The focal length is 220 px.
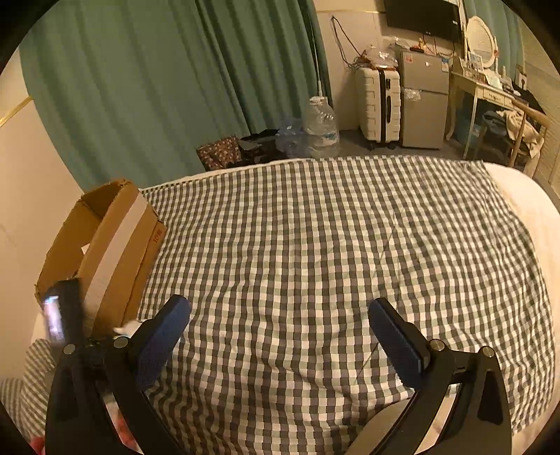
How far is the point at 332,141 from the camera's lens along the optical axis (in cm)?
136.8

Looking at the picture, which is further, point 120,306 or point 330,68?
point 330,68

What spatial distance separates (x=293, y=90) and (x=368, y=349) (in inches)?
76.56

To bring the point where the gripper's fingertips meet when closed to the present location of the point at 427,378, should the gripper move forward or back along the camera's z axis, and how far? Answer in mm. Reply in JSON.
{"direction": "back", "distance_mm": 81}

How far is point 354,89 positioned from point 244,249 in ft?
5.793

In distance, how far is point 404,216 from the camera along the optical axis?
11.74 inches

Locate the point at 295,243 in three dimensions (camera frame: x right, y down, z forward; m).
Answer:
(0.022, 0.015, 0.316)

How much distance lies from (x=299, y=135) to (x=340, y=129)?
0.544 metres

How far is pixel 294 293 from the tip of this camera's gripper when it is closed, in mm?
147

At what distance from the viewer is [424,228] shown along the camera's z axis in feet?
0.904

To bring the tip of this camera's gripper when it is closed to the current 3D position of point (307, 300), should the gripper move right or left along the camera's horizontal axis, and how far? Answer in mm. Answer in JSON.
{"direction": "right", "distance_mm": 32}

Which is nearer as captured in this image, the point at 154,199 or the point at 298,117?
the point at 154,199

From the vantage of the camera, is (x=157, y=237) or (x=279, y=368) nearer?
(x=279, y=368)

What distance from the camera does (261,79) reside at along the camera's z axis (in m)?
1.537

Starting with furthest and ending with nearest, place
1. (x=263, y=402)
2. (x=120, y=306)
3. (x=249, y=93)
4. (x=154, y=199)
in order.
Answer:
(x=249, y=93), (x=154, y=199), (x=120, y=306), (x=263, y=402)

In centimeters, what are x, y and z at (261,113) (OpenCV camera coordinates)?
(-18.5, -112.2, 180.4)

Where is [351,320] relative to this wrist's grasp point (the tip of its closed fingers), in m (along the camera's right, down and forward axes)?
(0.081, 0.065, 0.099)

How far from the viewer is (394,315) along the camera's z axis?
8.5cm

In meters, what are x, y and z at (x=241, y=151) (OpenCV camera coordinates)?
(-0.320, -0.660, 1.640)

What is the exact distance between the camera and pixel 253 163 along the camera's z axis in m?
1.482

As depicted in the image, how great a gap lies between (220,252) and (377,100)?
144.9cm

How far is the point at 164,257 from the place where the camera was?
0.360m

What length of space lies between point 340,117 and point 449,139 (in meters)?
1.037

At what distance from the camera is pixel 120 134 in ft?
2.306

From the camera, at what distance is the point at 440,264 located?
0.764 feet

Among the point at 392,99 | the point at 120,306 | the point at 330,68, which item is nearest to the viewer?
the point at 120,306

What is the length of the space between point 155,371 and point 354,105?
1.978 m
